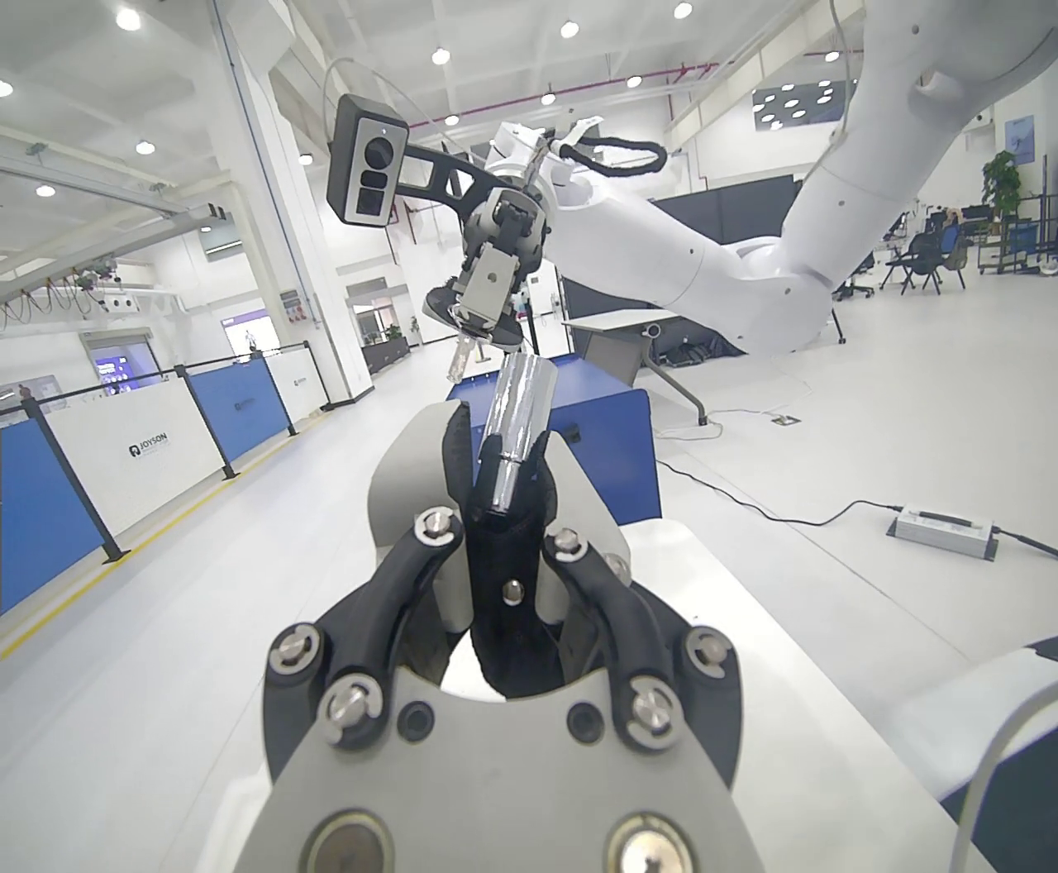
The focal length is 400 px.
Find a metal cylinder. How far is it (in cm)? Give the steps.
Pixel: (519, 410)
Opposite edges: (485, 425), (537, 439)
Span in the image = √((537 − 485)² + (439 − 425)²) = 54 px
Physical span ≈ 1.7 cm
Depth = focal length × physical span ÷ span in the image = 400 × 1.7 ÷ 54 = 12.6 cm
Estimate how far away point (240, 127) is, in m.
4.100
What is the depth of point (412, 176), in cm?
28.0
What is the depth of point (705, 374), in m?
3.489
